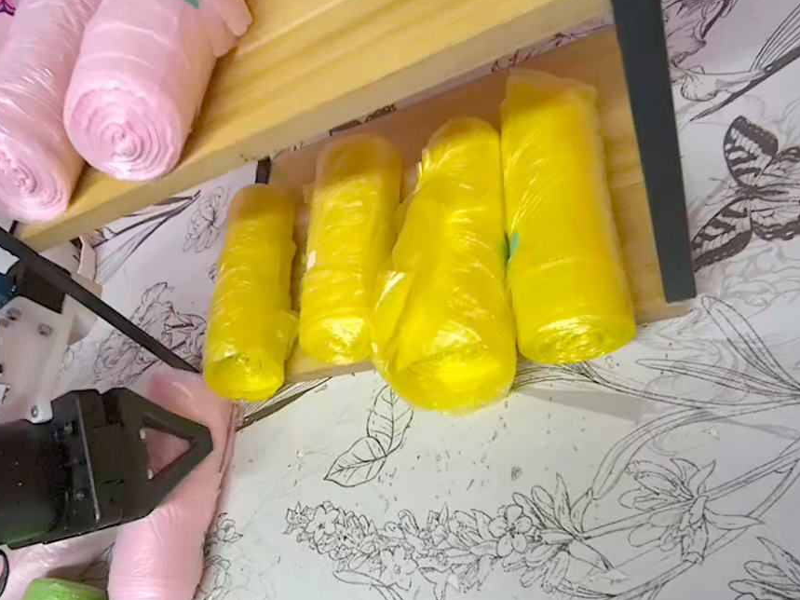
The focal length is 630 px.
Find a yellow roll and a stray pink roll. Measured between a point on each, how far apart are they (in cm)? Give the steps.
Yellow roll: at (563, 267), depth ≈ 28.7 cm
Stray pink roll: at (160, 547), depth ≈ 36.3 cm
Gap across the image ≈ 25.0 cm
Depth gap = 36.3 - 28.7 = 7.6 cm
Straight-line distance = sqrt(gap across the image^2 + depth gap^2) = sqrt(25.0^2 + 7.6^2) = 26.1 cm
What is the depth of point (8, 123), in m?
0.259
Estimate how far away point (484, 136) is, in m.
0.342
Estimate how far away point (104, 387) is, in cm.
52.6
